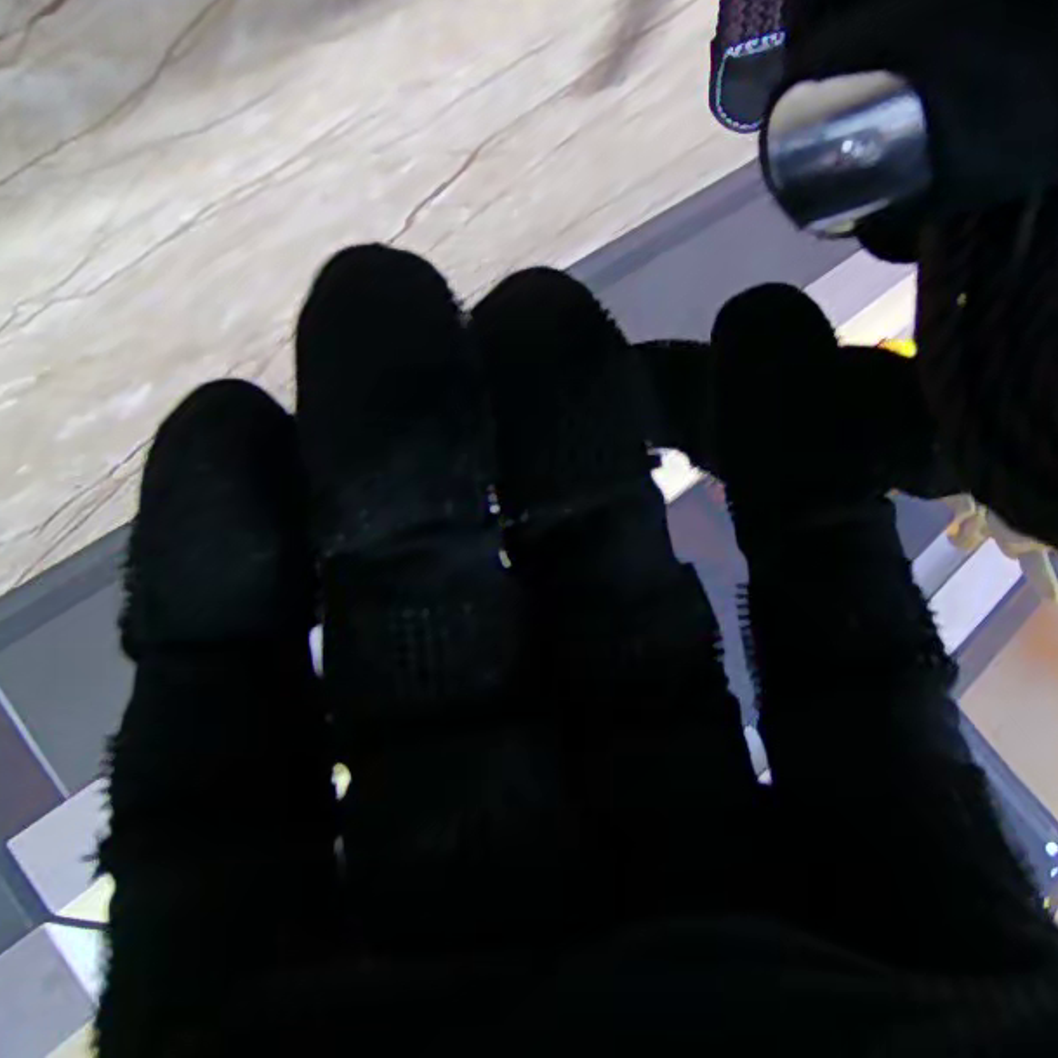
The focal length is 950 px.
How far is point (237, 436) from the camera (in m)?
0.10
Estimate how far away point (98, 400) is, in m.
0.30
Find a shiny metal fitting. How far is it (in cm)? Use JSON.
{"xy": [843, 134], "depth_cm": 9.3}
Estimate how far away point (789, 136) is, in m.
0.10
